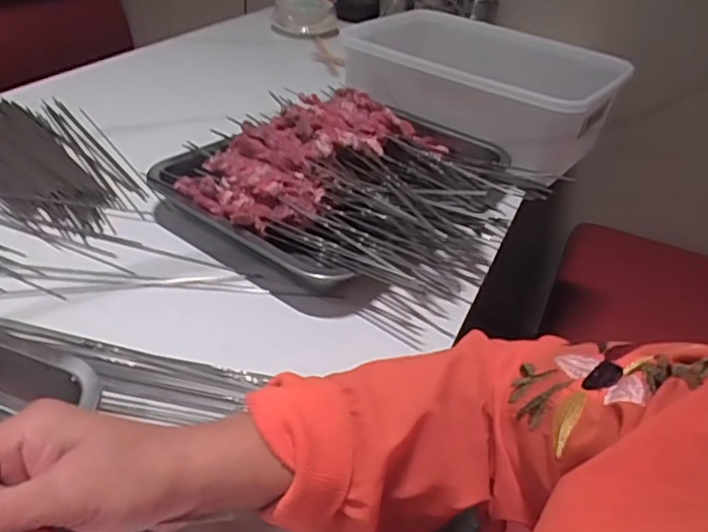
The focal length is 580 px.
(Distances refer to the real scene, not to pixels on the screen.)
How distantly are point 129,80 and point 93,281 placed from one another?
0.772 meters

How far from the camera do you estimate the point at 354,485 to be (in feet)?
1.008

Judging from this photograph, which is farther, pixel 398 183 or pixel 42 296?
pixel 398 183

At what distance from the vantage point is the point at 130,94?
1.159 metres

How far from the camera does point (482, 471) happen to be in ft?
1.104

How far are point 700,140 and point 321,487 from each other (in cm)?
111.9

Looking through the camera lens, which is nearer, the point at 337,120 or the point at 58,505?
the point at 58,505

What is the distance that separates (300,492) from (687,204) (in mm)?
1257

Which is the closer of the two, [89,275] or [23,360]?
[23,360]

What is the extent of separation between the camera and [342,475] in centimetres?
30.1

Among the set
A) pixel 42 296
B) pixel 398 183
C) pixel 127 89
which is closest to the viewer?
pixel 42 296

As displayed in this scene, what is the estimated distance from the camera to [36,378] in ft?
1.205

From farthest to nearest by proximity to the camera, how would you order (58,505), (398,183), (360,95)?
(360,95) > (398,183) > (58,505)

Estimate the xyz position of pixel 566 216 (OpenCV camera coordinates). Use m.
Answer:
(0.501, -0.116, 1.373)

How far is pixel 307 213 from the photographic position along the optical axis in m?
0.551

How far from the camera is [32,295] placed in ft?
1.576

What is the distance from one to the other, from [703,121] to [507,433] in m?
0.985

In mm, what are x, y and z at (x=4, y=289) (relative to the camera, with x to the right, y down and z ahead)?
(-291, 20, 484)

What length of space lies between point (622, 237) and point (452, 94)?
0.815 metres

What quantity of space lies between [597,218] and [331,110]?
904 mm

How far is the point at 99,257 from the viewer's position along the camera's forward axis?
1.744 feet

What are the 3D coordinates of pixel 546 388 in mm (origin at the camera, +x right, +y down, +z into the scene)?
(104, 66, 314)

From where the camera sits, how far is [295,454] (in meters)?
0.296
